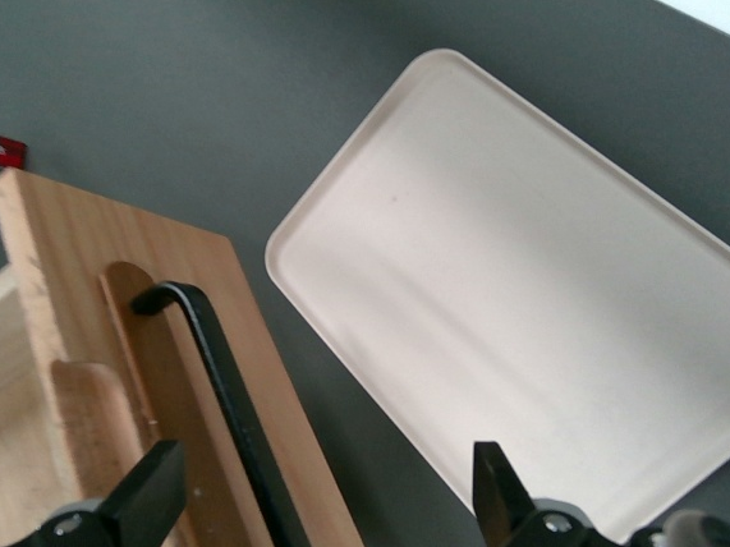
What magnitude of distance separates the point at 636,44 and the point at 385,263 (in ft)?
0.840

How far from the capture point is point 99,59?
61.0cm

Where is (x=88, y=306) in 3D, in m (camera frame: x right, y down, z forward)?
(-0.107, 0.013, 0.187)

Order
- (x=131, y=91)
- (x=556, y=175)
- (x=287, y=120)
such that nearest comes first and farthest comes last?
(x=556, y=175)
(x=287, y=120)
(x=131, y=91)

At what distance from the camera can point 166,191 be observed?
21.54 inches

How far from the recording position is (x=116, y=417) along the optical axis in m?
0.179

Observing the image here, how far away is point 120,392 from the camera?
0.594 feet

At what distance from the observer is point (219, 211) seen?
1.693 feet

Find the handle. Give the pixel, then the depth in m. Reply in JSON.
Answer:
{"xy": [220, 396], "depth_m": 0.180}

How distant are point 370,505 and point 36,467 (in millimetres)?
259

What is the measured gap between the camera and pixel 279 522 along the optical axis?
0.169m

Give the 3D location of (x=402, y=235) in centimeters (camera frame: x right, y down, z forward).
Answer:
(3.2, -3.3, 43.5)

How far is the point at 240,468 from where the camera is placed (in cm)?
20.2

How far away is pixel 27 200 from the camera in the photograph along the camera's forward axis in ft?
0.617

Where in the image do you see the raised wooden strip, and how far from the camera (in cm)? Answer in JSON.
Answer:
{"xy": [86, 422], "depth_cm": 17.0}

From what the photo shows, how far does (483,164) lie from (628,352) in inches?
7.18

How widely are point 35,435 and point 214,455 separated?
0.603ft

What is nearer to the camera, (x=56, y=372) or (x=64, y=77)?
(x=56, y=372)

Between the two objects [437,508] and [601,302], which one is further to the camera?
[437,508]
